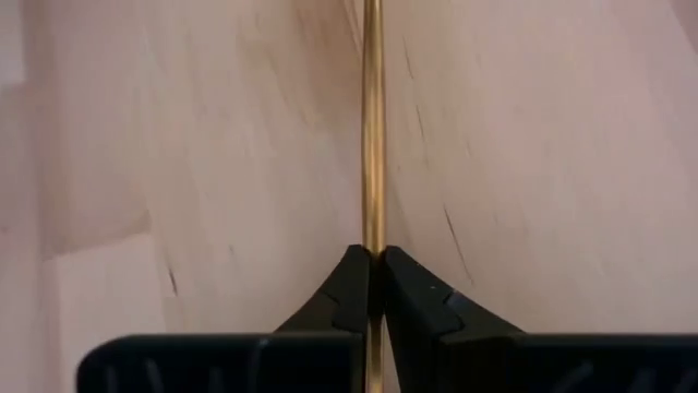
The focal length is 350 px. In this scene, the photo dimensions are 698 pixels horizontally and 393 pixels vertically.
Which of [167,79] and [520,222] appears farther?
[167,79]

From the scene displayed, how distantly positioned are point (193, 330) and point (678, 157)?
175mm

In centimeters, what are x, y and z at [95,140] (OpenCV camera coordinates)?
(-10.1, -2.4, 14.1)

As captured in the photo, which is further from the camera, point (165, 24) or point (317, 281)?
point (165, 24)

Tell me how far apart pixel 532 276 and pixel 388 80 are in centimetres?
8.5

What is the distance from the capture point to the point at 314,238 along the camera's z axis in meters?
0.125

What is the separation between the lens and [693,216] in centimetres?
11.3

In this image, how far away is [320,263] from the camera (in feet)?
0.403

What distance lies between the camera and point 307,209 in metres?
0.127

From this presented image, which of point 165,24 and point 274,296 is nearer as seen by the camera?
point 274,296

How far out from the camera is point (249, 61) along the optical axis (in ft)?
0.458

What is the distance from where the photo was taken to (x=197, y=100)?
13.9 centimetres

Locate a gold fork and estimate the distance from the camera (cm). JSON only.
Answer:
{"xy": [374, 130], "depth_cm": 12.3}

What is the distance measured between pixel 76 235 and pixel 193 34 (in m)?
0.092

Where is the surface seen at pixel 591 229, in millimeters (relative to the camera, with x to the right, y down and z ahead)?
(81, 10, 115)

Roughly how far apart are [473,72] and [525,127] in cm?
2.7

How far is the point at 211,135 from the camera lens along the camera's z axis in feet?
0.446

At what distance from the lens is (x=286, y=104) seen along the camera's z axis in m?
0.135
